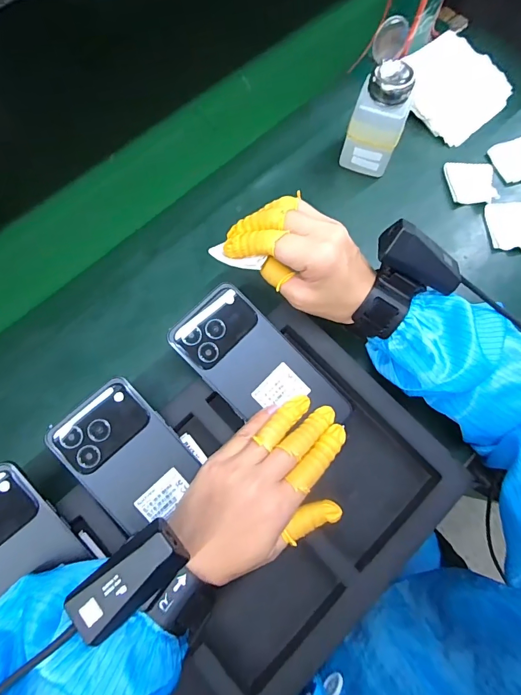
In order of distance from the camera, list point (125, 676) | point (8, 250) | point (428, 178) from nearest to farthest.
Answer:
point (125, 676) → point (8, 250) → point (428, 178)

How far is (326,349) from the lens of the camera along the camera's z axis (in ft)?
1.181

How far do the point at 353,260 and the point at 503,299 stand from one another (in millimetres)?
207

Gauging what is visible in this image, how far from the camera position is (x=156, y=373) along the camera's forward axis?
0.378 m

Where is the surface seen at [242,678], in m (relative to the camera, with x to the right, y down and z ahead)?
(-0.013, 0.246, 0.294)

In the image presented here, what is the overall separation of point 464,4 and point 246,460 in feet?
2.176

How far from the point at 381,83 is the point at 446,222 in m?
0.161

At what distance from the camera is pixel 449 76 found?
0.458m

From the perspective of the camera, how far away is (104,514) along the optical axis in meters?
0.305

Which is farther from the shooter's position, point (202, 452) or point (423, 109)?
point (423, 109)

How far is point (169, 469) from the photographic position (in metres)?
0.317

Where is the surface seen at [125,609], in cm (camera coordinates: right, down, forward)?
(-7.7, 15.0, 22.7)

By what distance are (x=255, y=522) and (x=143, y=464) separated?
0.340ft

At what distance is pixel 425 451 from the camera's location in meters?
0.335

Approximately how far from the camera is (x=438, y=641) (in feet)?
0.932

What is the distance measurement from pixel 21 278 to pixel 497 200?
50.9cm

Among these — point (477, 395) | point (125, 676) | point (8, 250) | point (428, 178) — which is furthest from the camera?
point (428, 178)

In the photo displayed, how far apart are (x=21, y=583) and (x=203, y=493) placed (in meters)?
0.139

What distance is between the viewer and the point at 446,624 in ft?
0.984

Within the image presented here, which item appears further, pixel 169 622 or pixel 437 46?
pixel 437 46

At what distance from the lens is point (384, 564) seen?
0.304 m

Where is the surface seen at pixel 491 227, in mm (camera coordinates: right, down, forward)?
(250, -130, 429)

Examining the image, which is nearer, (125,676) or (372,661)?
(125,676)
